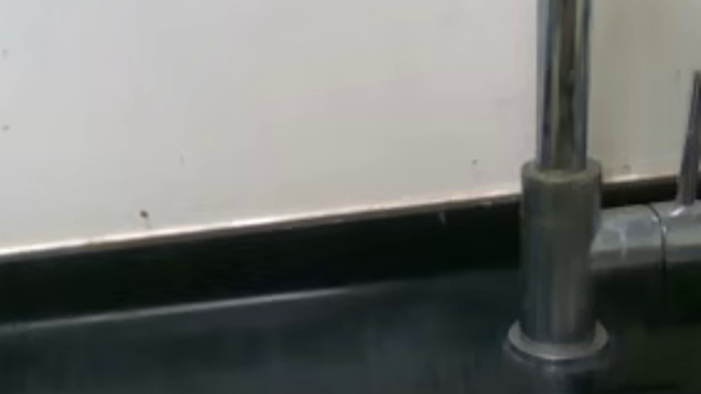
- distance from camera to point [689, 58]: 49.8 cm.
- point [437, 258] range from camera: 49.9 cm.
- est. distance point [13, 307] to point [437, 258]: 26.6 cm.
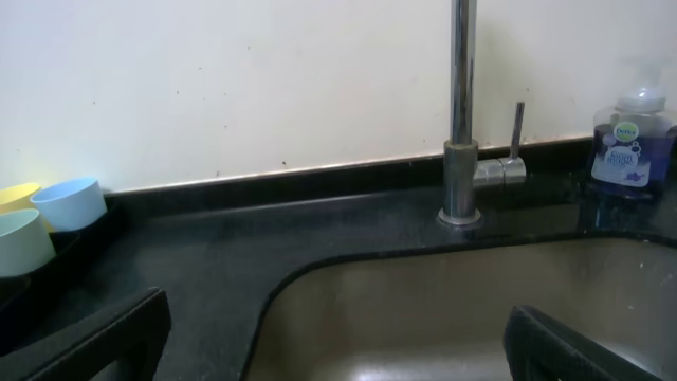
- distance from camera to point [498, 248]: 34.1 cm.
- point [369, 207] range from camera: 47.0 cm.
- est. distance point [248, 282] to point [186, 310]: 6.4 cm.
